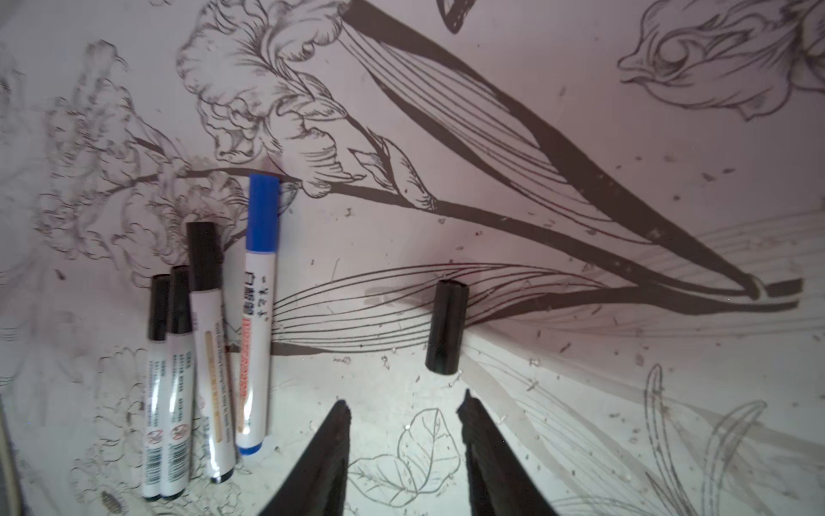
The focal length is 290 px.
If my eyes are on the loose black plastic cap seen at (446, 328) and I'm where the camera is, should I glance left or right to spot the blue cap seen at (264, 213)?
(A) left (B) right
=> A
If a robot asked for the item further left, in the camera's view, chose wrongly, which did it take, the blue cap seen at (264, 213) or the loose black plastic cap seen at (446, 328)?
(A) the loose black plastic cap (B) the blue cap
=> A
